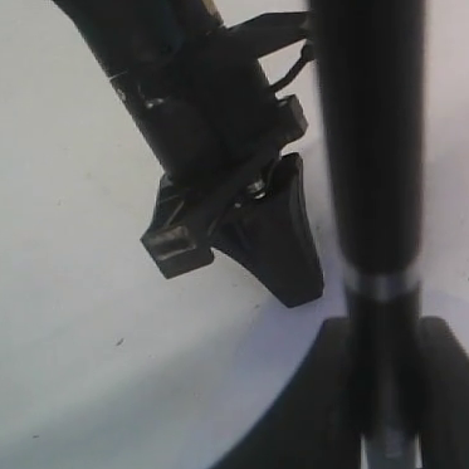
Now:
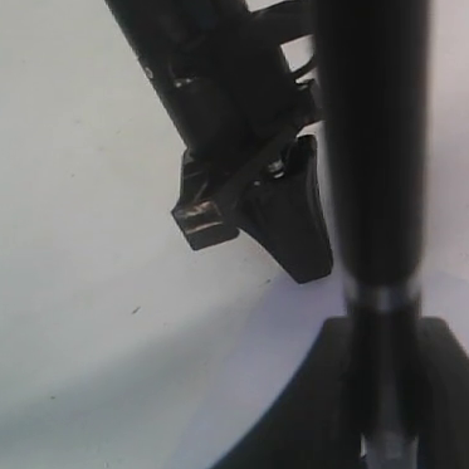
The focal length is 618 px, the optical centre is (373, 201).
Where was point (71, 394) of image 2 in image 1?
[54, 431]
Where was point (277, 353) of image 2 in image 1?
[267, 382]
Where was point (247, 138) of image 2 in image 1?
[225, 159]
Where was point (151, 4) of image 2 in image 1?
[118, 22]
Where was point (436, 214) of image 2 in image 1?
[430, 230]
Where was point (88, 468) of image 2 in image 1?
out of view
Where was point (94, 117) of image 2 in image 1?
[80, 142]
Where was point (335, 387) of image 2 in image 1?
on the gripper
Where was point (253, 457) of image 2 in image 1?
on the gripper
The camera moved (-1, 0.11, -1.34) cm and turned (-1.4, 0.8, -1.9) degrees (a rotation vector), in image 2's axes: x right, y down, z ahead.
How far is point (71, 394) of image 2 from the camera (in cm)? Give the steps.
Match in image 1: (54, 431)
Lens distortion: small
Corrected for the turn = (54, 431) rotated by (1.4, -0.8, 1.9) degrees = (39, 405)
Disparity in x = 39 - 71 = -32 px
Pixels from centre = 39 - 373 = -334 px
Depth = (focal length · move right - pixels from centre · move ahead) / disparity = (618 · (-1) - (-334) · (-1.34)) / (-32) = (-618 - 447.56) / (-32) = -1065.56 / (-32) = 33.3 cm
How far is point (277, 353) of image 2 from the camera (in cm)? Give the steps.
Match in image 1: (267, 382)
Lens distortion: small
Corrected for the turn = (267, 382) rotated by (1.4, -0.8, 1.9) degrees = (253, 362)
Disparity in x = 253 - 277 = -24 px
Pixels from centre = 253 - 373 = -120 px
Depth = (focal length · move right - pixels from centre · move ahead) / disparity = (618 · (-1) - (-120) · (-1.34)) / (-24) = (-618 - 160.8) / (-24) = -778.8 / (-24) = 32.4 cm
